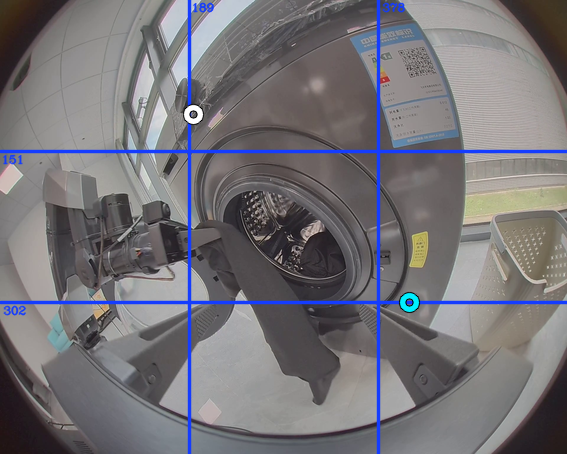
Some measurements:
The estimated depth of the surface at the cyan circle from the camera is 187 mm.
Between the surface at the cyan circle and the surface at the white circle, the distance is 451 mm.
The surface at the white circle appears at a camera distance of 184 mm.
